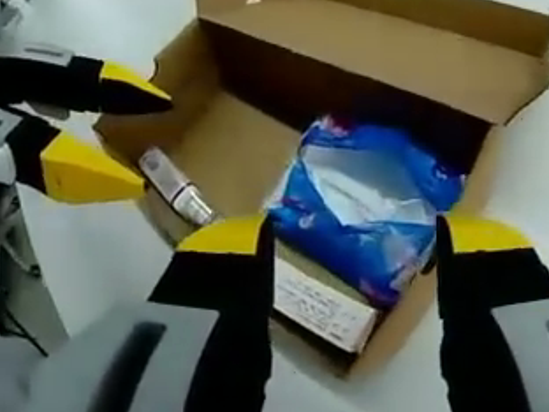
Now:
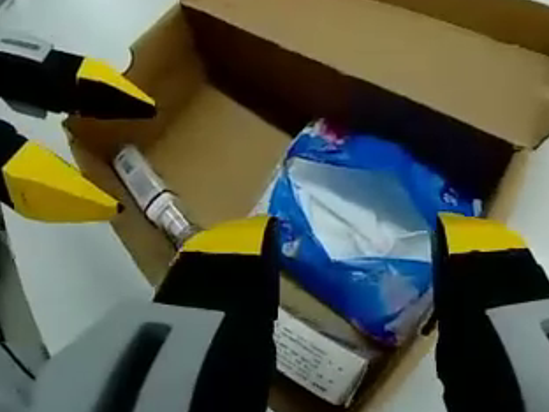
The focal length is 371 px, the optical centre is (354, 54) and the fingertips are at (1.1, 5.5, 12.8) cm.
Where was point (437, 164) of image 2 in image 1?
[428, 145]
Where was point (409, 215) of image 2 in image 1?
[406, 187]
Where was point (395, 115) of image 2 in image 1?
[392, 107]
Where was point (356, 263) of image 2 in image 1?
[363, 226]
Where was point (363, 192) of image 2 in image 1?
[367, 171]
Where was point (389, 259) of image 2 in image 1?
[390, 222]
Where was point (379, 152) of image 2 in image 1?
[380, 137]
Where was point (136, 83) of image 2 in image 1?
[158, 86]
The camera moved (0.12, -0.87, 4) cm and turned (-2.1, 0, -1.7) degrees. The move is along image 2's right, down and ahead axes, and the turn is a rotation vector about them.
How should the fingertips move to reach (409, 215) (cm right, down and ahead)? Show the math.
In image 1: (406, 187)
Lens distortion: too large to triangulate
Estimated depth ~ 17.5 cm
Right of the camera ~ 2.8 cm
Down from the camera ~ 8.2 cm
Offset = (right, down, depth) - fingertips = (2.8, 8.2, 17.5) - (1.1, 5.5, 12.8) = (1.7, 2.7, 4.7) cm
Between the fingers? no
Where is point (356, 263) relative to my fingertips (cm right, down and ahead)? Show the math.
In image 1: (363, 226)
Lens distortion: too large to triangulate
Estimated depth ~ 15.7 cm
Right of the camera ~ 0.1 cm
Down from the camera ~ 9.9 cm
Offset = (right, down, depth) - fingertips = (0.1, 9.9, 15.7) - (1.1, 5.5, 12.8) = (-1.0, 4.4, 2.9) cm
Between the fingers? no
